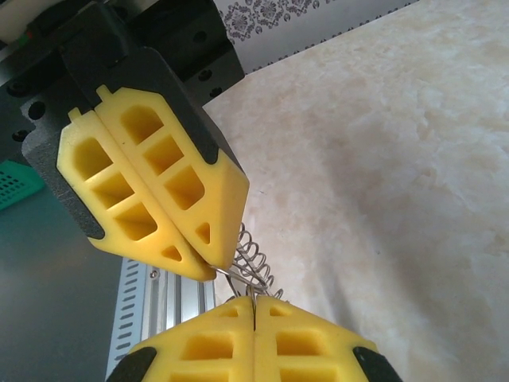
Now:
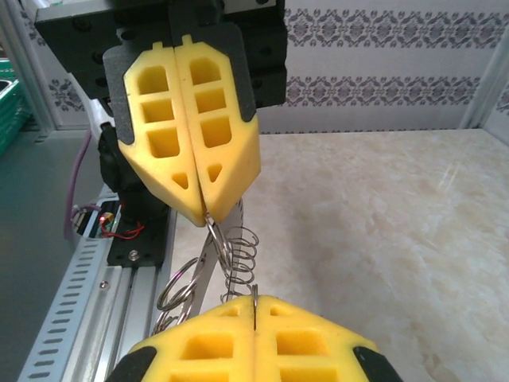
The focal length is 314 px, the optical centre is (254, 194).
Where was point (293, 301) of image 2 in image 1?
[343, 244]
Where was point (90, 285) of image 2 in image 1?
[143, 277]
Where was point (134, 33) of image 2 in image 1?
moved
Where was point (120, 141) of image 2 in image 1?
moved
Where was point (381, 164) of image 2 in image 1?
[427, 43]
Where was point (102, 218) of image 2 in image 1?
hidden
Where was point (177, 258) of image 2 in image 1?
hidden
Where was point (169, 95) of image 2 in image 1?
moved
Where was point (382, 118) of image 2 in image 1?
out of view
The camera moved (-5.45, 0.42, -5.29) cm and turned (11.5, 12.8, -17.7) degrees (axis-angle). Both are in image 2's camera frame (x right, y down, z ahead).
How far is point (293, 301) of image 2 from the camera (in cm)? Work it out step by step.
Same point in image 1: (343, 244)
Lens distortion: small
Without the rotation = (343, 244) rotated by (-11.5, -12.8, 17.7) degrees = (245, 323)
Disparity in x = 245 − 293 = -48 px
Pixels from centre = 245 − 254 = -9 px
Depth = (focal length × move right − pixels from centre × move ahead) / disparity = (314 × (-5.45) − (-9) × (-5.29)) / (-48) = (-1711.3 − 47.61) / (-48) = -1758.91 / (-48) = 36.6 cm
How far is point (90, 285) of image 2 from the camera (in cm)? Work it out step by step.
Same point in image 1: (143, 277)
Lens distortion: small
Without the rotation = (143, 277) rotated by (-11.5, -12.8, 17.7) degrees = (8, 305)
Disparity in x = 8 − 90 = -82 px
Pixels from centre = 8 − 254 = -246 px
Depth = (focal length × move right − pixels from centre × move ahead) / disparity = (314 × (-5.45) − (-246) × (-5.29)) / (-82) = (-1711.3 − 1301.34) / (-82) = -3012.64 / (-82) = 36.7 cm
